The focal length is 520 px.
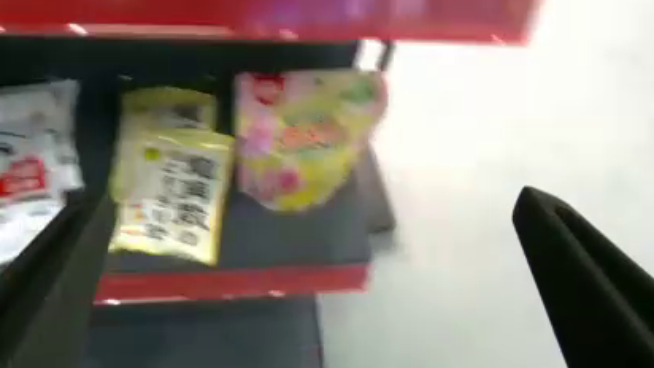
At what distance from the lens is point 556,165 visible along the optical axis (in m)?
1.596

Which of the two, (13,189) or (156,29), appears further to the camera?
(13,189)

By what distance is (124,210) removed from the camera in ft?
2.061

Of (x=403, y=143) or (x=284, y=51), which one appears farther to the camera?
(x=403, y=143)

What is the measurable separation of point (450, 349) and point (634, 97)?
1145mm

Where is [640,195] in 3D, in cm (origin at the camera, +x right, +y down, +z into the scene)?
(89.3, 4.0, 160.4)

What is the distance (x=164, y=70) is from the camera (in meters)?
0.751

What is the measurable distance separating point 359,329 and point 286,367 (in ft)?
0.806

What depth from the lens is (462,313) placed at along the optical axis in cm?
125.7

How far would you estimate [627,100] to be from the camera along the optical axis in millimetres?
1818

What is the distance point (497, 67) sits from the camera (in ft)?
5.808

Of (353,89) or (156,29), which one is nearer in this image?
(156,29)

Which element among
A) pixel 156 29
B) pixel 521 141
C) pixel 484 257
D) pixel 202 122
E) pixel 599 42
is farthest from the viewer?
pixel 599 42

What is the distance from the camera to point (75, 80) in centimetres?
73.1

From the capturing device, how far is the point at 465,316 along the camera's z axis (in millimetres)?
1256

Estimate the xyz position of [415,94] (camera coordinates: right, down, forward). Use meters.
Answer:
(0.260, -0.263, 1.632)

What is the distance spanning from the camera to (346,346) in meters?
1.146

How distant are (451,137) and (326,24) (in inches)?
51.09

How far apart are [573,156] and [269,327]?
1097 mm

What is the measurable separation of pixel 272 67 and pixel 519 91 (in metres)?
1.177

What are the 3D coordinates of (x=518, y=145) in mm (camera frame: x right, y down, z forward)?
(553, -108, 1607)

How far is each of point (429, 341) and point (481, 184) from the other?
49.6 cm

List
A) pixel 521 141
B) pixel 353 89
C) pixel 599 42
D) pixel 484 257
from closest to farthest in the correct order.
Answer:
pixel 353 89, pixel 484 257, pixel 521 141, pixel 599 42
